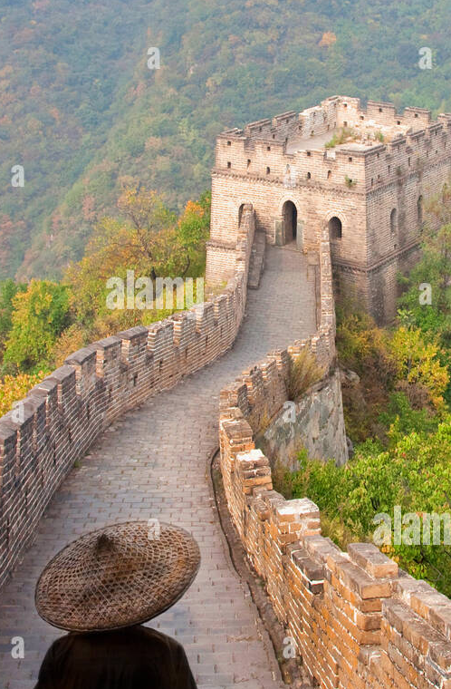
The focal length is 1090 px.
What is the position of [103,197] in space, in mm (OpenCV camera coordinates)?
(-5829, -7045, 51935)

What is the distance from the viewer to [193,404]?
523 inches

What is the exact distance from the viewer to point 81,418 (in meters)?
10.8

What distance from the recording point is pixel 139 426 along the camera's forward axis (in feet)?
39.9

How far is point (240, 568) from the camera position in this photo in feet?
26.1

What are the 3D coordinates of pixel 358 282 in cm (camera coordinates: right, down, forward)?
(310, -146, 2583)

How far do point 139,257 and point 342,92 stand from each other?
34955 millimetres

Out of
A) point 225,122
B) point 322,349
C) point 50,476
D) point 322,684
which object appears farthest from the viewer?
point 225,122

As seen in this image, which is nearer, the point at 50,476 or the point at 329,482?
the point at 50,476

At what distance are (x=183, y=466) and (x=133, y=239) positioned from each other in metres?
18.3

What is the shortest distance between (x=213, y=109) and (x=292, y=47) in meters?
9.20

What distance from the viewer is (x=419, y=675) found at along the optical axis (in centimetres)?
420

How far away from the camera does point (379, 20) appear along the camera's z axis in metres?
69.5

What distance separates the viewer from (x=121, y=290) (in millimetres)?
26151

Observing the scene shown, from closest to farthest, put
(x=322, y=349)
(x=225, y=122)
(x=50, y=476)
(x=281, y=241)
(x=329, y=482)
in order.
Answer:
(x=50, y=476) < (x=329, y=482) < (x=322, y=349) < (x=281, y=241) < (x=225, y=122)

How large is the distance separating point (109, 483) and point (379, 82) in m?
56.4

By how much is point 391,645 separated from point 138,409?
8.54m

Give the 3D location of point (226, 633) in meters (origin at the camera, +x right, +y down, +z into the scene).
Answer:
(0.01, 1.77, 6.72)

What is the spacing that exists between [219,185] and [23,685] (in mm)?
21686

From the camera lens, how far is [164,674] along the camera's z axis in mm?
3308

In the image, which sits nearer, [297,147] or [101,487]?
[101,487]

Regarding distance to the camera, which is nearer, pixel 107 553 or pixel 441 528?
pixel 107 553

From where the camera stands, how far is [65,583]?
3.46 meters
